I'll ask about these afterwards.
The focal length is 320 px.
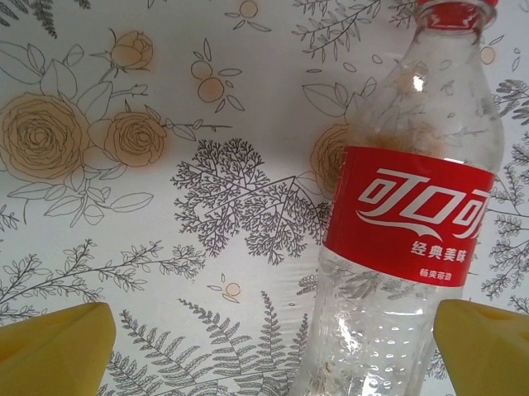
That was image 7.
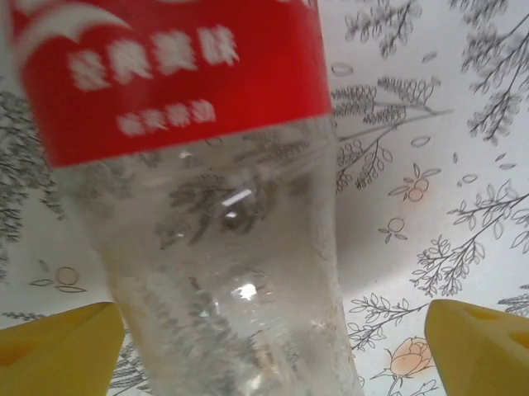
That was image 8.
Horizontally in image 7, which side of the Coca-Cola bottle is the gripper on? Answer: left
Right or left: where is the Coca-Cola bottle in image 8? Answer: left
